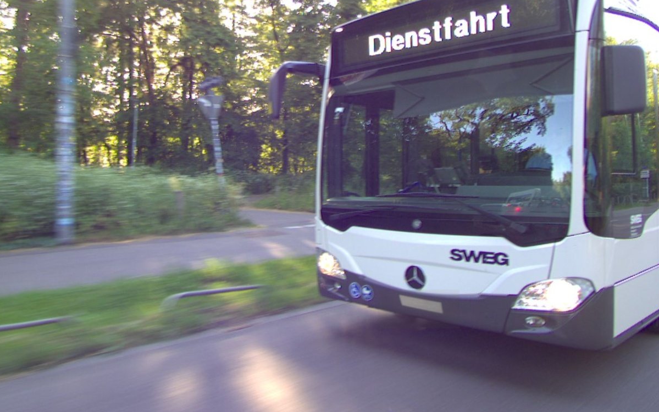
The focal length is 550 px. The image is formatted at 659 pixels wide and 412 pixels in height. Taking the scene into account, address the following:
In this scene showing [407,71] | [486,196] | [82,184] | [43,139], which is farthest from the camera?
[43,139]

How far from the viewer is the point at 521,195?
4411mm

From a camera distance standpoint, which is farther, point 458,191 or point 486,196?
point 458,191

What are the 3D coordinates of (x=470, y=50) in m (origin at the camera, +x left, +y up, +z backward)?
(-1.13, 1.22, -4.60)

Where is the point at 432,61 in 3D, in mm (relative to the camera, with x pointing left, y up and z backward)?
(-866, 1192, -4800)

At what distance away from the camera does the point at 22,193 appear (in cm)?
853

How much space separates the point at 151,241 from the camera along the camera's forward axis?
935 centimetres

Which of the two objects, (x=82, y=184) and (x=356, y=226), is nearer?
(x=356, y=226)

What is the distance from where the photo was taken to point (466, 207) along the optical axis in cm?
448

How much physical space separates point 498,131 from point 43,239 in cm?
709

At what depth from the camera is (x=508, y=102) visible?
4.56 metres

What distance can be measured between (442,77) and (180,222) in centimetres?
727

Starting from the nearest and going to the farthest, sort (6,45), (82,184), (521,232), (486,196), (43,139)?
(521,232), (486,196), (82,184), (6,45), (43,139)

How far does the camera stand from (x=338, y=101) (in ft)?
18.6

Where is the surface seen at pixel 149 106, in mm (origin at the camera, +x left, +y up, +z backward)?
(8639, 4607, -25144)

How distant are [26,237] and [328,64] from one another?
6.19m

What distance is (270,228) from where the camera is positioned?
1221 cm

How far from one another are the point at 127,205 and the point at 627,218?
809 cm

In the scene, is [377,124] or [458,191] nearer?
[458,191]

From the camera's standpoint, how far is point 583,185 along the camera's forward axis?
13.3 feet

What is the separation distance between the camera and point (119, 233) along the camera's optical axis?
31.2 ft

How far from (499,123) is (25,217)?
7223 mm

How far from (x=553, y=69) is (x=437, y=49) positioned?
97 cm
